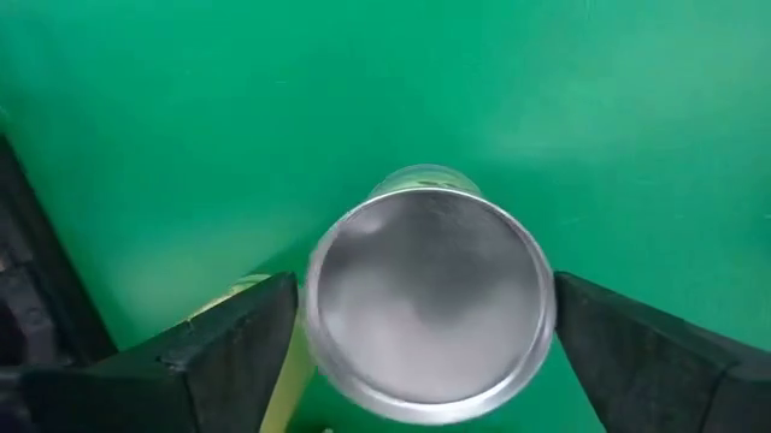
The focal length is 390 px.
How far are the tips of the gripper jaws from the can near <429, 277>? 0.4 centimeters.
